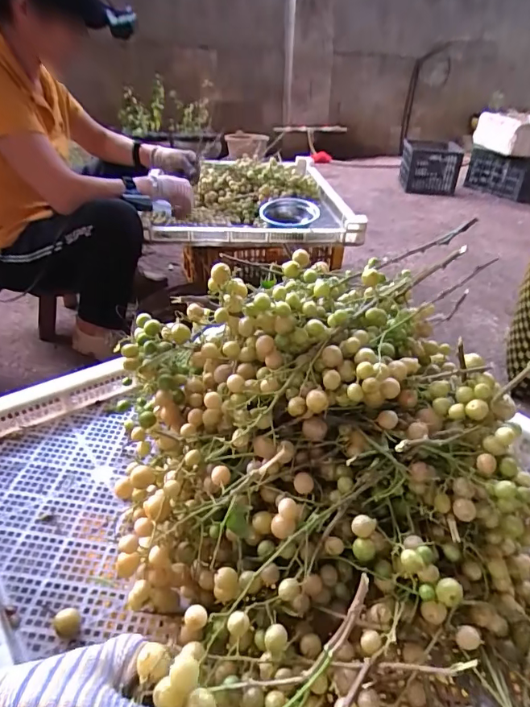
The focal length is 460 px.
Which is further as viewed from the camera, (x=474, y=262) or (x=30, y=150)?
(x=474, y=262)

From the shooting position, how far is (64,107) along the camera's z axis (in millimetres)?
1281

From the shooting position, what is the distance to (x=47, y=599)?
392 mm

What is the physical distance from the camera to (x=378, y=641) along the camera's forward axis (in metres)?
0.323

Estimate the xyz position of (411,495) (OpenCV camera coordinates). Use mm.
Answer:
(125, 121, 387)

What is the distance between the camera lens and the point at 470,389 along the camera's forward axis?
38.2cm

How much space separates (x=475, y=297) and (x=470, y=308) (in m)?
0.139

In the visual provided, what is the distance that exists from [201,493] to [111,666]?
6.70 inches

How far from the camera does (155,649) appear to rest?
0.231 metres

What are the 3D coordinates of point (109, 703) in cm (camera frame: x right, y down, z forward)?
(-7.1, 16.0, 20.8)

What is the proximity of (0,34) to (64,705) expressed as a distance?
1.339 meters

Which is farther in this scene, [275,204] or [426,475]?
[275,204]

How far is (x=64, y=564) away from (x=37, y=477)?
0.394ft

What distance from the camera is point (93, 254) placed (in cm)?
126.6

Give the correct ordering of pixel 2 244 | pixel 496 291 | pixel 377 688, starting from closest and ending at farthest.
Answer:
pixel 377 688 < pixel 2 244 < pixel 496 291

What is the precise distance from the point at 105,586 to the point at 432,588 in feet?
0.904

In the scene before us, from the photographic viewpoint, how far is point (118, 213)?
111.2 centimetres

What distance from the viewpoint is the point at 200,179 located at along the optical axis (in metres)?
1.479

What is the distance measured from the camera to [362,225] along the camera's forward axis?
115.8cm

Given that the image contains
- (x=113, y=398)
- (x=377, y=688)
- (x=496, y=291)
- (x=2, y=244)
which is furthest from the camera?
(x=496, y=291)

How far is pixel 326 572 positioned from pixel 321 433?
112 mm

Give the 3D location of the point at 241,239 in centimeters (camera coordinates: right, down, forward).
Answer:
(-6.1, -29.1, 116.6)

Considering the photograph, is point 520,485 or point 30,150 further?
point 30,150
